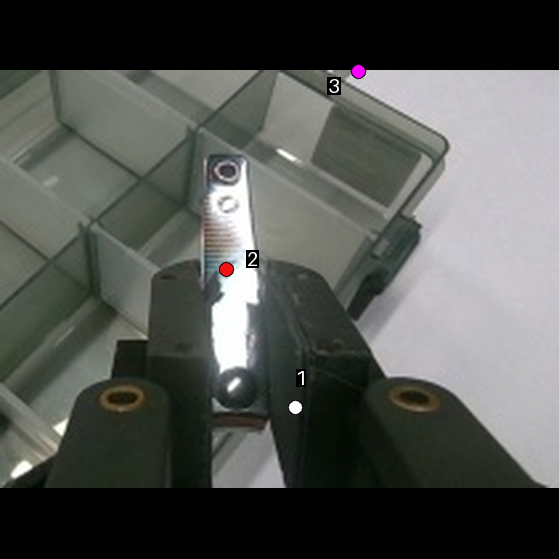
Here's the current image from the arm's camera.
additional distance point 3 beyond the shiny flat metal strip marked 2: 17 centimeters.
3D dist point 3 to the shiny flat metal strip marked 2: 19 centimeters.
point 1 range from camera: 8 centimeters.
